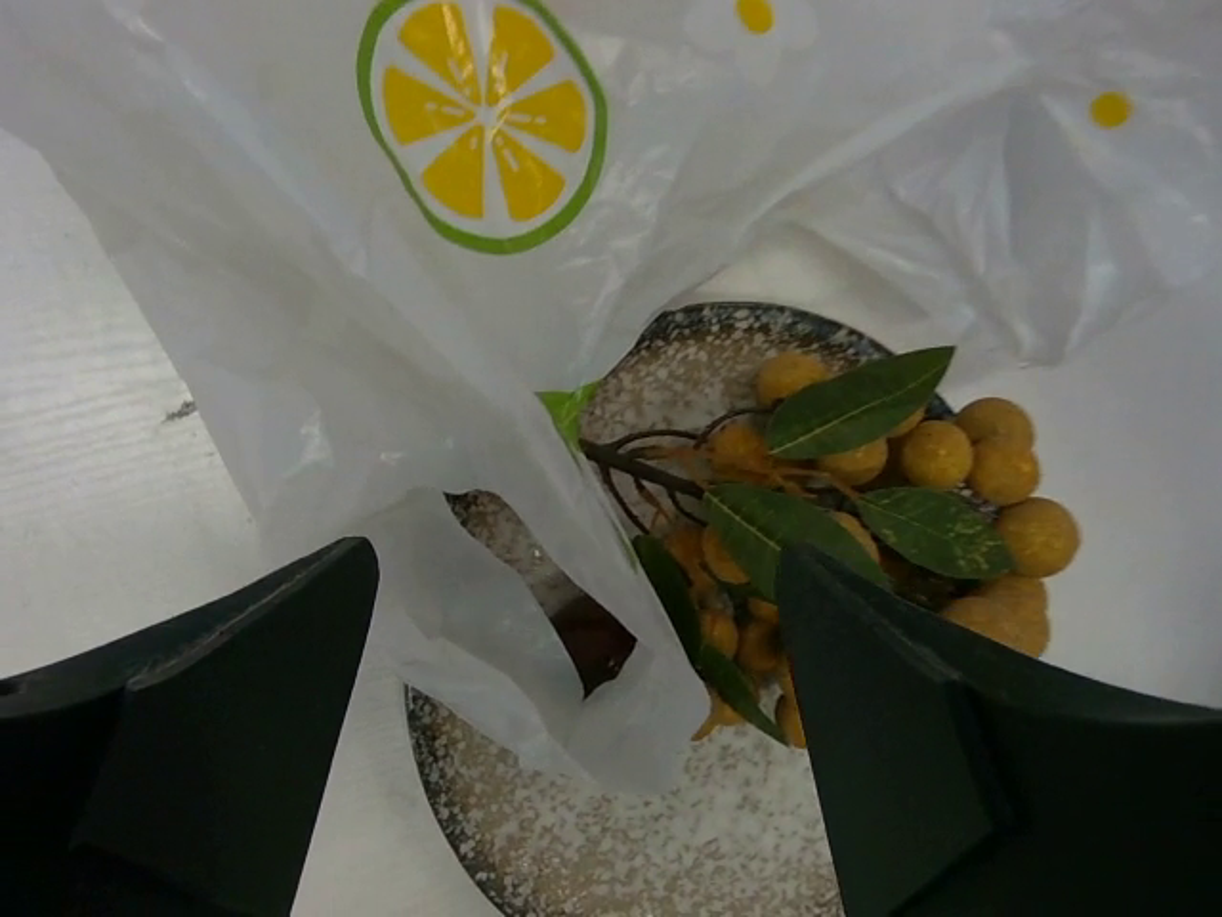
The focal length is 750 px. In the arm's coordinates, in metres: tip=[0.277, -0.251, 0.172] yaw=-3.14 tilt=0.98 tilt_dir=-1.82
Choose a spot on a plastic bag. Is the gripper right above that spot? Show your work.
Plastic bag: at (503, 239)
Going straight down, the gripper lands at: (470, 533)
Offset right in the picture ≈ -0.007 m (measured in the arm's xy plane; from this camera angle, the point appears right of the landing spot)
Offset up in the picture ≈ 0.076 m
Picture right, in the arm's axes = (cos(yaw), sin(yaw)) = (cos(-3.14), sin(-3.14)) = (-1.000, -0.002)
Picture up, in the arm's axes = (-sin(yaw), cos(yaw)) = (0.002, -1.000)
Move = offset right · picture right + offset up · picture up = -0.007 · (-1.000, -0.002) + 0.076 · (0.002, -1.000) = (0.007, -0.076) m
Target = tip + move = (0.277, -0.251) + (0.007, -0.076) = (0.284, -0.327) m
Length of the move = √(0.007² + (-0.076)²) = 0.076 m
Lined up (within 0.02 m)? 0.076 ≥ 0.02, so no
